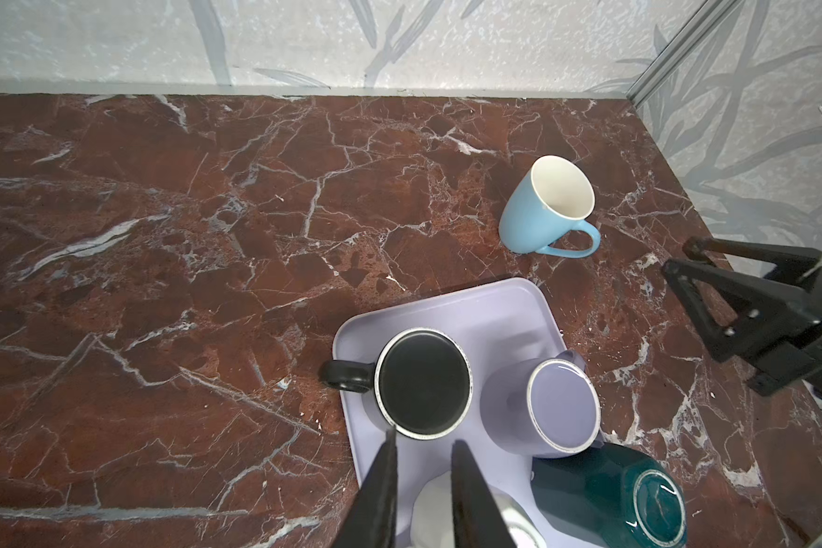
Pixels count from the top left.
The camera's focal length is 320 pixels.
Operator: Reading the photo right to left like a line of Arabic text, do you come to the teal handle after or before the photo's centre?
[a] before
[b] after
Robot: a
Operator: To close the horizontal gap between the light blue mug and the gripper by moving only the light blue mug, should it be shifted right or left?
[a] left
[b] right
Robot: a
